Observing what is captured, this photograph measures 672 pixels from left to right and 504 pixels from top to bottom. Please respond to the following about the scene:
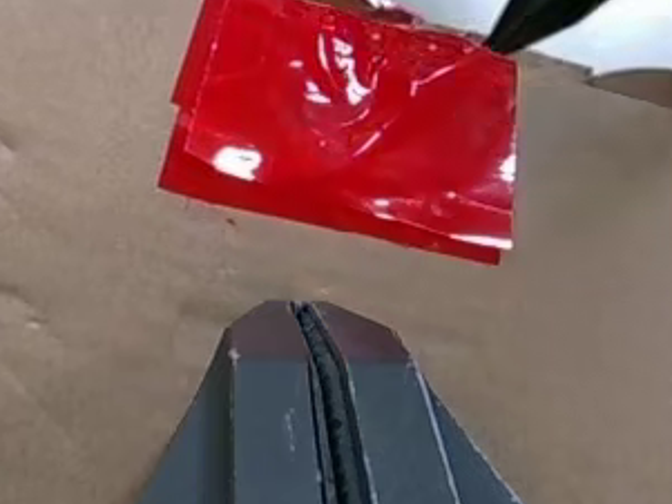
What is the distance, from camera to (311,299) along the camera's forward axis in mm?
111

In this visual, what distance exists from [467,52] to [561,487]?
0.221ft

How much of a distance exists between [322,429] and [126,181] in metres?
0.05

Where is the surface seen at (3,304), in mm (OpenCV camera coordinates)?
(-38, 6, 97)

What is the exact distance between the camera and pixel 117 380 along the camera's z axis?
0.318 feet

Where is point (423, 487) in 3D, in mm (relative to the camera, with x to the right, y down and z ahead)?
(6, 18, 66)

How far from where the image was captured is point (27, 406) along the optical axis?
0.09 metres

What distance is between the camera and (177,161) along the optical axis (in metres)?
0.11

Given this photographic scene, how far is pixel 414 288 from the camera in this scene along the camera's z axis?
11.6cm

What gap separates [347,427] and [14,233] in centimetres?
5.1

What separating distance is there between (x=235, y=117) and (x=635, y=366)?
6.2 centimetres

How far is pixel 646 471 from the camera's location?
11.1cm

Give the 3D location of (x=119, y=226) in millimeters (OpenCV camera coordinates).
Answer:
(-27, -3, 106)

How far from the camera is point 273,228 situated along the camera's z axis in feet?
0.37

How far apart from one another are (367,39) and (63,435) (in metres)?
0.07

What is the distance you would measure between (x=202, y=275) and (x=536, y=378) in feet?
0.14

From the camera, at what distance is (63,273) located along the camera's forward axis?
0.331 ft

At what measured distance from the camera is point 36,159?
107mm
